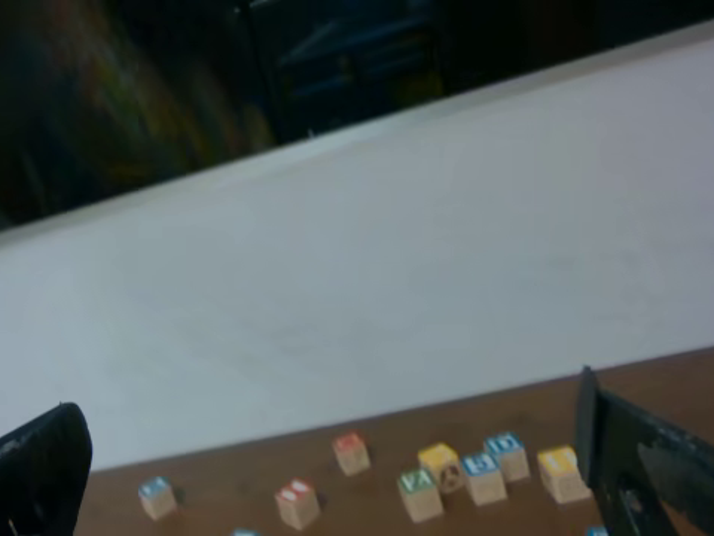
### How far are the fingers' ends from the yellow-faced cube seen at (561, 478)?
My estimate: 0.404 m.

